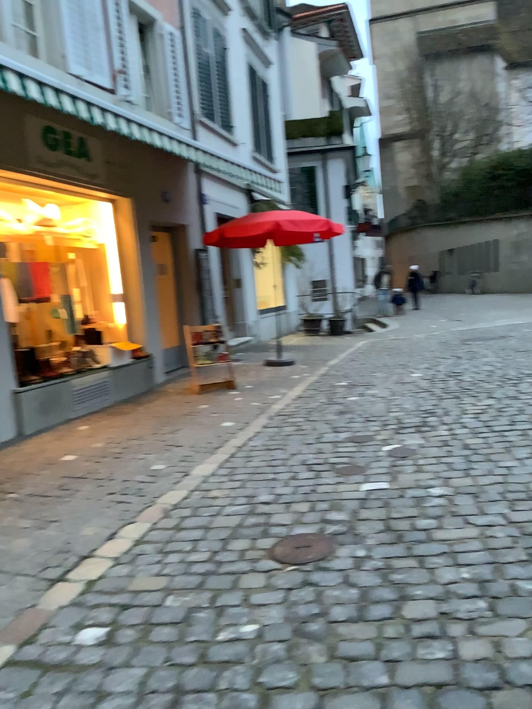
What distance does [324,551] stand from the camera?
2703mm

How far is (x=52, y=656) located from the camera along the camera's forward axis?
7.12ft

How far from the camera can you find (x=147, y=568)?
108 inches

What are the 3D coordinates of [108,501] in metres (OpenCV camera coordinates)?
(-0.95, 0.94, 3.59)

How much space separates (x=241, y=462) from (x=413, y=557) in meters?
1.78

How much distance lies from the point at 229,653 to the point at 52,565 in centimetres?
121

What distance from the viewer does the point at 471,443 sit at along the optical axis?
13.0ft

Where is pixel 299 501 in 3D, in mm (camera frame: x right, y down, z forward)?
(195, 876, 3340)

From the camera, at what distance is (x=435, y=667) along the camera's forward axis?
1836 mm

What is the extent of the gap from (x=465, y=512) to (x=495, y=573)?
596 millimetres

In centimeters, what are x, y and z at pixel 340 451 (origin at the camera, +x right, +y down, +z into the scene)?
(54, 74, 416)

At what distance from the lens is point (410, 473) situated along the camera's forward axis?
356 cm

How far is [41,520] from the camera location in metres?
3.36

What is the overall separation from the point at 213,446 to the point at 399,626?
2628 millimetres

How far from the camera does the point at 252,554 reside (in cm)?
277

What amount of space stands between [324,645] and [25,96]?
3.43m

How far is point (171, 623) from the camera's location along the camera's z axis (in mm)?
2277
